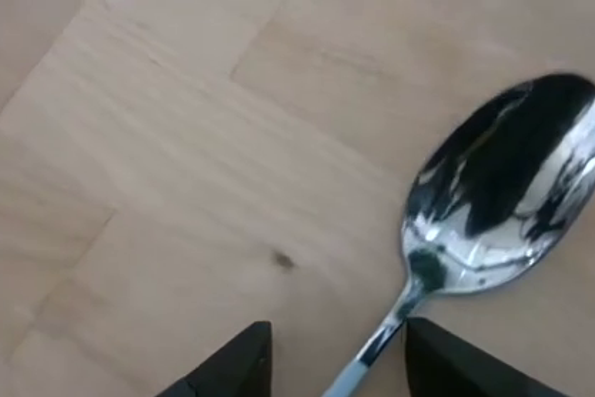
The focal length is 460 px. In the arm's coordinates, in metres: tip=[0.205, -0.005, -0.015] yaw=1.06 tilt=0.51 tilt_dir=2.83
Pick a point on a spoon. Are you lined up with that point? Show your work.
Spoon: pixel (514, 162)
Spot straight below the gripper: (334, 337)
Error right in the picture ≈ 0.038 m
Error up in the picture ≈ 0.036 m
Picture right, in the arm's axes = (cos(yaw), sin(yaw)) = (cos(1.06), sin(1.06)) = (0.489, 0.872)
Picture up, in the arm's axes = (-sin(yaw), cos(yaw)) = (-0.872, 0.489)
Move = error right * picture right + error up * picture up = 0.038 * (0.489, 0.872) + 0.036 * (-0.872, 0.489) = (-0.013, 0.051) m
Target = tip + move = (0.205, -0.005) + (-0.013, 0.051) = (0.192, 0.046) m
Distance to move = sqrt((-0.013)^2 + 0.051^2) = 0.053 m
Lined up (within 0.02 m)? 0.053 >= 0.02, so no
